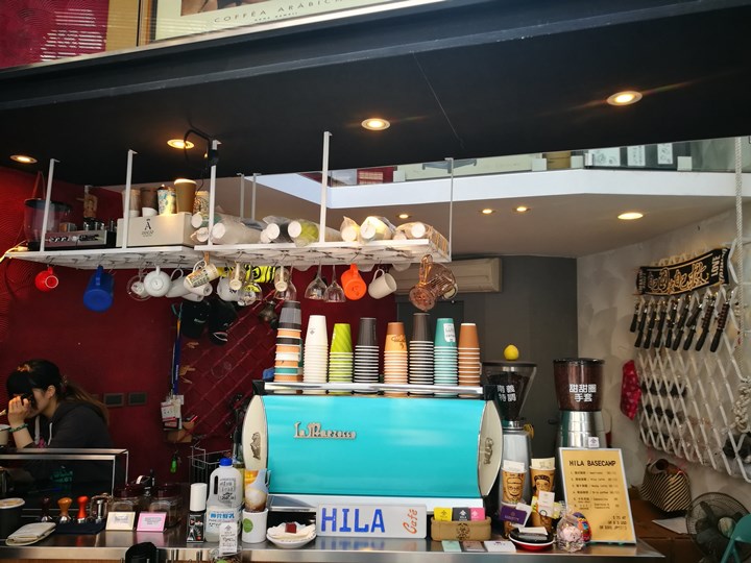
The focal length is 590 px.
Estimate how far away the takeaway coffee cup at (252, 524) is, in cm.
194.5
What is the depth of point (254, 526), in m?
1.90
